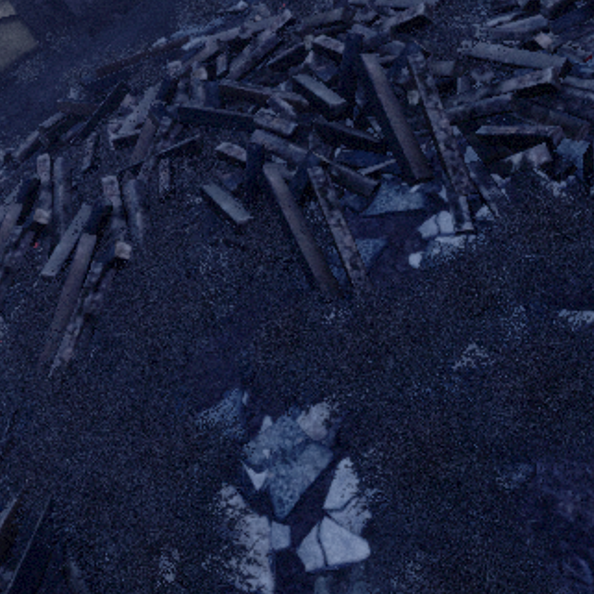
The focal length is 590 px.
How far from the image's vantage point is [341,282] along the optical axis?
565 cm

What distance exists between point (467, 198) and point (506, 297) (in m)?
1.28

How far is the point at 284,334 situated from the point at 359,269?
3.09 ft

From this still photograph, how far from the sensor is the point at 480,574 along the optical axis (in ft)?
12.6

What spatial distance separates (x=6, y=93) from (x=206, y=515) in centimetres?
1323

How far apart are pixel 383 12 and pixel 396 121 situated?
2629mm

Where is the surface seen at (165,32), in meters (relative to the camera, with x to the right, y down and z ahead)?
(-2.83, -5.72, 11.81)

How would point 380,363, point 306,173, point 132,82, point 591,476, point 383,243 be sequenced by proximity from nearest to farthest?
point 591,476 → point 380,363 → point 383,243 → point 306,173 → point 132,82

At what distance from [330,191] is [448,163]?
1.15 metres

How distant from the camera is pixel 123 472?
510 centimetres

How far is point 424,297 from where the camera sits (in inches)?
194

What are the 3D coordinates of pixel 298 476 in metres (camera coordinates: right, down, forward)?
(-0.02, 1.28, 4.69)

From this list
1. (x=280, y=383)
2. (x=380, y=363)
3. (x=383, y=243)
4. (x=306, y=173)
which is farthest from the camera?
(x=306, y=173)

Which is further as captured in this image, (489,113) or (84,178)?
(84,178)

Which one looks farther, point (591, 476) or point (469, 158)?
point (469, 158)

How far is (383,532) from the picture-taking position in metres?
4.30

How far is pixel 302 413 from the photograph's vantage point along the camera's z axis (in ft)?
16.3

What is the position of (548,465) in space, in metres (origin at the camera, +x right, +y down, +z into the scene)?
(1.57, 1.02, 4.18)

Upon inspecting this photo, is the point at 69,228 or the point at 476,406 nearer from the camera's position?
the point at 476,406

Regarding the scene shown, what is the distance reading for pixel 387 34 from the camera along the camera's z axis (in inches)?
276

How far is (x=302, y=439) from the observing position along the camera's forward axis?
486 cm

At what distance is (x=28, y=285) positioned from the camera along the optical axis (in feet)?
23.3

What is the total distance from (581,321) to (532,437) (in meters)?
0.96
